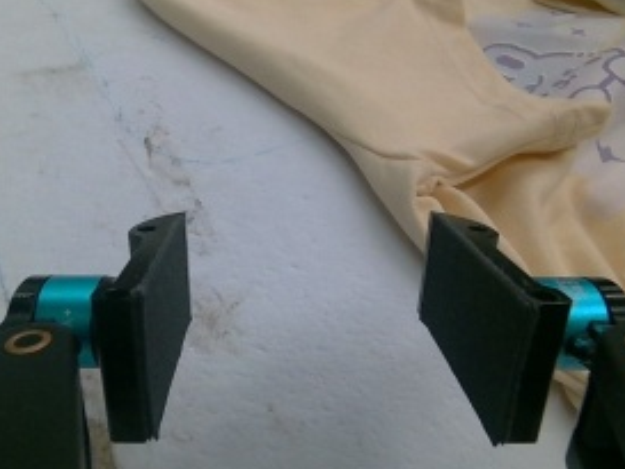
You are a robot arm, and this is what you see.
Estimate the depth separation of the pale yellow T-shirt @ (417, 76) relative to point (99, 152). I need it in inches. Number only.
2.2
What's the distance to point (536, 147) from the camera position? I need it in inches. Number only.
7.2
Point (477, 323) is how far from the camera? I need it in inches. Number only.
3.4
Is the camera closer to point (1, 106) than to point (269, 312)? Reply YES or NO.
NO
